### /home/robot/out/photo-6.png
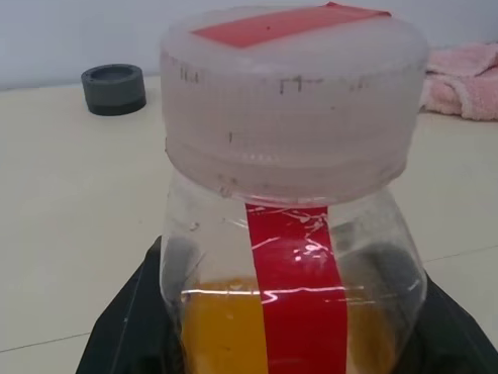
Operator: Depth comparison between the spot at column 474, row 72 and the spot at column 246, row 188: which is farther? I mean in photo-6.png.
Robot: The spot at column 474, row 72
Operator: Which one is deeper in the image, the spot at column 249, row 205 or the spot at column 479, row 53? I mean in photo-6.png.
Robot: The spot at column 479, row 53
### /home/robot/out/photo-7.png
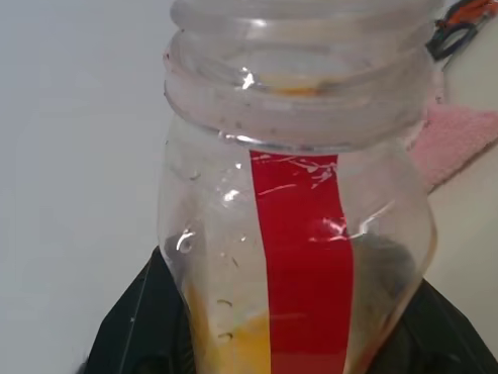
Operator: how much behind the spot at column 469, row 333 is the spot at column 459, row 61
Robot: Approx. 0.382 meters
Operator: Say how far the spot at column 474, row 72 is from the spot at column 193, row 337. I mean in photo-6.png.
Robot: Approx. 0.461 meters
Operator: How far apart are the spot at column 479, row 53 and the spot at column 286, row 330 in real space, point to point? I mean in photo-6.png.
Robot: Approx. 0.494 meters
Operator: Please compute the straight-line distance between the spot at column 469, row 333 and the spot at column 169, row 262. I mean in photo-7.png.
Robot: Approx. 0.054 meters
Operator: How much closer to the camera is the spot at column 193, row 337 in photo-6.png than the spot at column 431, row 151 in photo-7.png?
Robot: 0.273 meters
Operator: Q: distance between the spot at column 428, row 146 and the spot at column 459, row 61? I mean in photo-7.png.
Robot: Approx. 0.175 meters
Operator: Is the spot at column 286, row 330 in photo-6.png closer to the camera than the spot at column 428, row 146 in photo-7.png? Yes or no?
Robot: Yes
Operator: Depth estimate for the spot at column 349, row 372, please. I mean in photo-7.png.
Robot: Approx. 0.067 meters
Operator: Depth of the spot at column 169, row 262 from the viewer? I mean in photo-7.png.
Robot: Approx. 0.071 meters
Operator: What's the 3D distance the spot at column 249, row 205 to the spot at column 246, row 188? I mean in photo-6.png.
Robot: Approx. 0.004 meters
